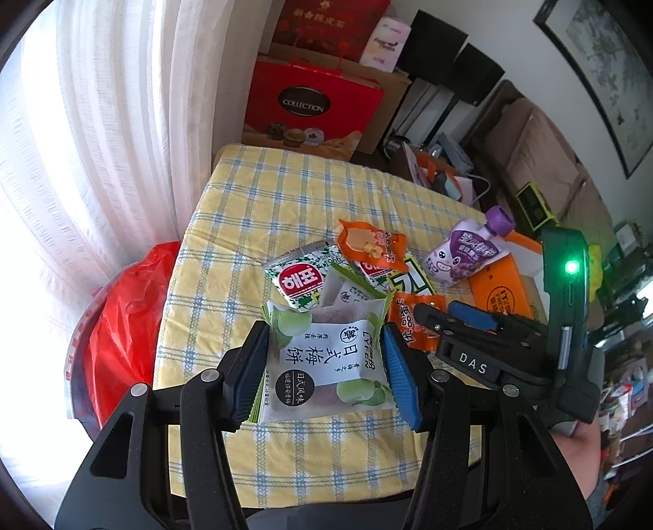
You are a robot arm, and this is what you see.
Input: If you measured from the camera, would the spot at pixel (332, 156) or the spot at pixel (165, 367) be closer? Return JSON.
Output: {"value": "spot at pixel (165, 367)"}
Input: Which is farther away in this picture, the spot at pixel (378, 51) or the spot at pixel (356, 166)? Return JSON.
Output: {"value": "spot at pixel (378, 51)"}
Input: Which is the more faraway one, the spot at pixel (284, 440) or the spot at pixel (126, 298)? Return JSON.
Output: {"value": "spot at pixel (126, 298)"}
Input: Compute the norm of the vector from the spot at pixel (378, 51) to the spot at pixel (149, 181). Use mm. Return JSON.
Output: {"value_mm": 601}
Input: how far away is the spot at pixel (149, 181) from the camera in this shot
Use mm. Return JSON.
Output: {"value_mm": 245}
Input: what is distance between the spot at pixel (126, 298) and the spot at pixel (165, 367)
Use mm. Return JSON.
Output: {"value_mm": 162}
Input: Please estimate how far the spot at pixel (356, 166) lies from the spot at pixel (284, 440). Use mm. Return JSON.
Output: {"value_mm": 341}
